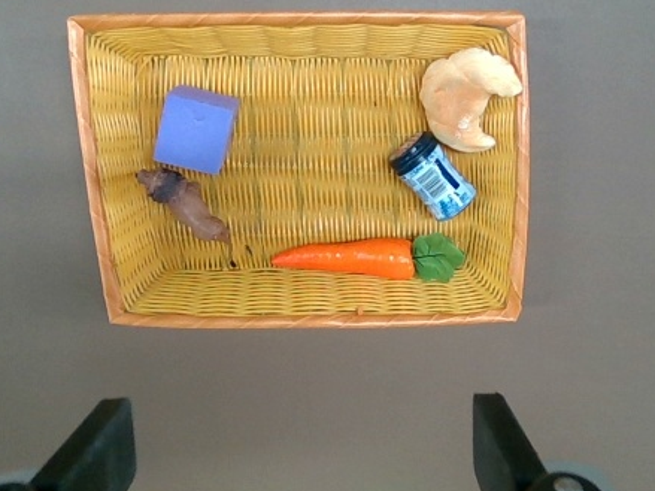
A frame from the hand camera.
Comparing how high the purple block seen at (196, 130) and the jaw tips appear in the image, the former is higher.
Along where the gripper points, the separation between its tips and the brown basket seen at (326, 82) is 0.412 meters.
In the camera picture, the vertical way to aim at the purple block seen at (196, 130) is up.
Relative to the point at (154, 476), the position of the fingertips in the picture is higher.
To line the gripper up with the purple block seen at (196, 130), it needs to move 0.113 meters to the left.
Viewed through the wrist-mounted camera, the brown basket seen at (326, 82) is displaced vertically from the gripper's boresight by 0.120 meters up.
